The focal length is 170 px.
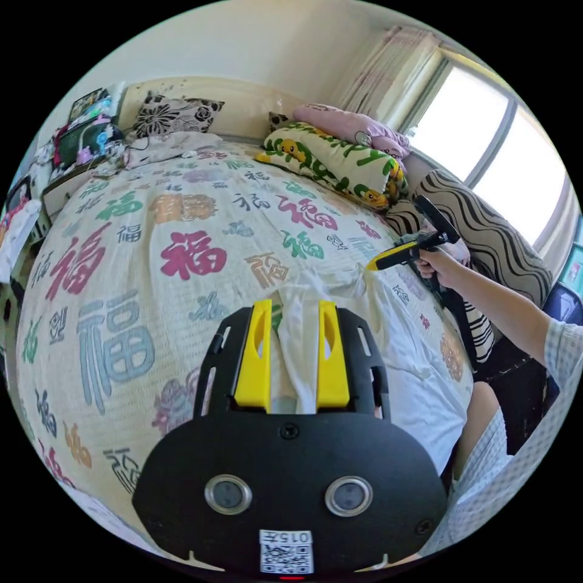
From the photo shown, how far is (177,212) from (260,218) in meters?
0.218

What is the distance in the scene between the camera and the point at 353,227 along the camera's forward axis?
614mm

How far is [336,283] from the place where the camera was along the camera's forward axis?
372mm

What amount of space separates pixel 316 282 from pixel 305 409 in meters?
0.237

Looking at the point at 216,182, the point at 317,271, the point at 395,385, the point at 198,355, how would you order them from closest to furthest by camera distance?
the point at 198,355 → the point at 395,385 → the point at 317,271 → the point at 216,182

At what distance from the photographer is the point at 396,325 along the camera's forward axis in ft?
1.200

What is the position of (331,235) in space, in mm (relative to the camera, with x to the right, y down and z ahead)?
(112, -186, 493)

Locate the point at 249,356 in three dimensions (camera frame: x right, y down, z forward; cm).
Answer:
(-2.2, 2.9, 7.8)

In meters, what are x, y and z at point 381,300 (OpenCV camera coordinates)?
(0.222, 0.008, 0.401)

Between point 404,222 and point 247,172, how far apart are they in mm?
888

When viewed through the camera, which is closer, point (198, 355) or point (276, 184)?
point (198, 355)

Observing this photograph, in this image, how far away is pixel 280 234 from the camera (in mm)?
405

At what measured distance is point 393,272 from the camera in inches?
20.38

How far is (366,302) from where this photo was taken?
37.3cm

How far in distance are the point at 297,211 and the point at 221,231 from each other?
276 mm

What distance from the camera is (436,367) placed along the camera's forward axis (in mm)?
330

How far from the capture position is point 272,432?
0.045 meters

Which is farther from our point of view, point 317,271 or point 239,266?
point 317,271

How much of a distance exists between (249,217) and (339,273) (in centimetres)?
27.3

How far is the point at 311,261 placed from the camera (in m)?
0.382

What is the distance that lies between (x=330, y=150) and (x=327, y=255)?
0.769m

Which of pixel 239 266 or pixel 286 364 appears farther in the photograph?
pixel 239 266

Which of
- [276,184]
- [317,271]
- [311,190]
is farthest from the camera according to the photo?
[311,190]
